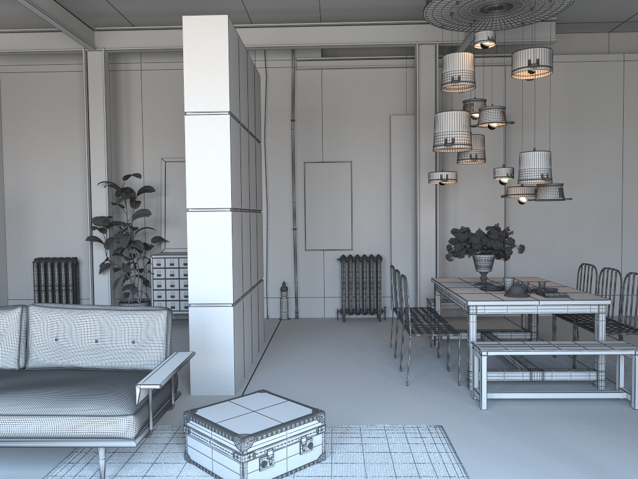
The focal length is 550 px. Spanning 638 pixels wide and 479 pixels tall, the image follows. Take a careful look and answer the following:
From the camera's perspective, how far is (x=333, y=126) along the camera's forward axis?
8.26 meters

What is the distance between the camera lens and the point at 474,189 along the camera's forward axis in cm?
808

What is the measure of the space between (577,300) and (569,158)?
13.5ft

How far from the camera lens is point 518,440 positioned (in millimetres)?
3774

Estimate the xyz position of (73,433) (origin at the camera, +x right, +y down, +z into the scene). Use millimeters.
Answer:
(-1377, 1084, 3095)

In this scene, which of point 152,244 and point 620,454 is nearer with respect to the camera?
point 620,454

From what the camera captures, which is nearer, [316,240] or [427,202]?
[427,202]

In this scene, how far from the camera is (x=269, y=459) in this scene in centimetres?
317

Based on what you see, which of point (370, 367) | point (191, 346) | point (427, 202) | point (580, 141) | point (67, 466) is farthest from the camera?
point (580, 141)

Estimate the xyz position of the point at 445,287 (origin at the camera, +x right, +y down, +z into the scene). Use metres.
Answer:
(1.31, 0.50, 5.70)

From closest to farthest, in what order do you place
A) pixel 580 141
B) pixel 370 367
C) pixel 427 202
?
pixel 370 367 → pixel 427 202 → pixel 580 141

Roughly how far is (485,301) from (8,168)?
24.1ft

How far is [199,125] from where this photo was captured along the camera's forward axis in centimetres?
470

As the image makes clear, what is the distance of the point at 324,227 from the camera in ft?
27.3

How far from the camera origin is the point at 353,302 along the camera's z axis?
27.5ft

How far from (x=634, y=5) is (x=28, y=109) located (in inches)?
345

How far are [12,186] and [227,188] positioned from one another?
17.7 feet

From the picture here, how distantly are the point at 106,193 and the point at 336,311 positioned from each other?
3716mm

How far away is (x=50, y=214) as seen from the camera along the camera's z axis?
332 inches

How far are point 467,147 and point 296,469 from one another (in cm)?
374

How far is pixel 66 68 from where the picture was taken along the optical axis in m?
8.34

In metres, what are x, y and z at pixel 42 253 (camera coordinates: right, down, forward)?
(-4.23, 0.21, 8.47)

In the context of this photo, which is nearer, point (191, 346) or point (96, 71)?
point (191, 346)
